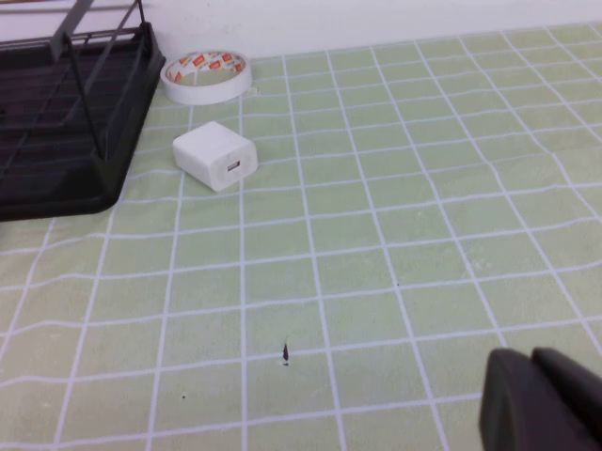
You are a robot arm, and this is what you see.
Depth to the point at 323,431, please.
A: 79.3 cm
B: 56.3 cm
C: 40.0 cm
D: 28.4 cm
Answer: D: 28.4 cm
Distance, the point at 509,154 to the point at 443,156?
A: 2.6 cm
B: 5.0 cm
Answer: B: 5.0 cm
I need to know: is the point at 472,435 nearer the camera than the point at 533,203 is?
A: No
B: Yes
Answer: B: Yes
